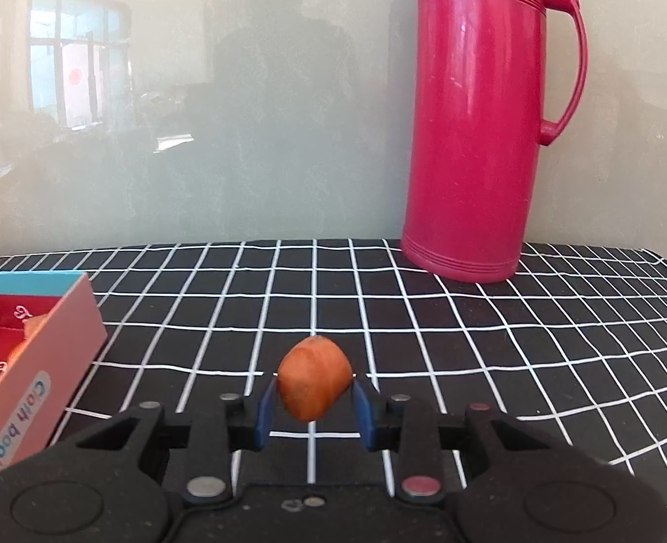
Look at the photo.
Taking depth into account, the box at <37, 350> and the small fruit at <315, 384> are 16 cm apart.
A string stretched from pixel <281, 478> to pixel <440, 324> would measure 17 cm.
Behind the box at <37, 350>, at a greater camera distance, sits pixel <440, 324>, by 12 cm.
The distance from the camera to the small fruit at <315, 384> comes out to 12 cm.
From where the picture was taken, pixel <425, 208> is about 34 cm away.
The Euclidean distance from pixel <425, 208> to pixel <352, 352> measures 17 cm.
